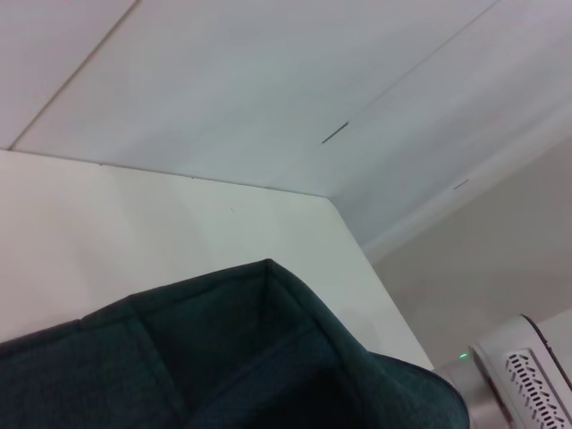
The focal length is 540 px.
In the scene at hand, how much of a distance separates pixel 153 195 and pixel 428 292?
1.141 m

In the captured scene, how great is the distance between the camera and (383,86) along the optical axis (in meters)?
0.628

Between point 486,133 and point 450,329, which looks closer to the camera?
point 486,133

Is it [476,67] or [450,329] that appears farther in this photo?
[450,329]

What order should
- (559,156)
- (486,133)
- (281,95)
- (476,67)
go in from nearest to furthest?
(281,95) < (476,67) < (486,133) < (559,156)

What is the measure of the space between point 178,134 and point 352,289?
385 mm

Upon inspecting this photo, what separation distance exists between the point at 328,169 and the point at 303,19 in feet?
1.174

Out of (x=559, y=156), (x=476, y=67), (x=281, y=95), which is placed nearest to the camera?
(x=281, y=95)

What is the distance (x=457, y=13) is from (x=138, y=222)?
0.378 meters

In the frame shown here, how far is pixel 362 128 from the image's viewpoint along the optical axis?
2.328 ft

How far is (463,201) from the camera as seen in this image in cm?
143.4

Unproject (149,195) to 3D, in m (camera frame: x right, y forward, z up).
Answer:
(-0.128, 0.533, 0.021)

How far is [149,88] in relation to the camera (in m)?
0.436

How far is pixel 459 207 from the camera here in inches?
58.17

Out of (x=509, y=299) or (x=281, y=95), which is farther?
(x=509, y=299)

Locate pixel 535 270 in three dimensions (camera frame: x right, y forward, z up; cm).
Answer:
(64.8, 139.6, -13.5)

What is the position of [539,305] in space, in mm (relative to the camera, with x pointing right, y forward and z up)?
(655, 1392, -223)

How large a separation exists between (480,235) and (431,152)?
60.5 centimetres

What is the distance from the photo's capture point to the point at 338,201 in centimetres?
94.9

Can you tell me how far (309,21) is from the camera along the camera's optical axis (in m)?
0.454

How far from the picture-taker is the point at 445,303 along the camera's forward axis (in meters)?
1.494

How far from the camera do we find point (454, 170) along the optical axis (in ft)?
3.674

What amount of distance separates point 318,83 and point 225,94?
109 millimetres
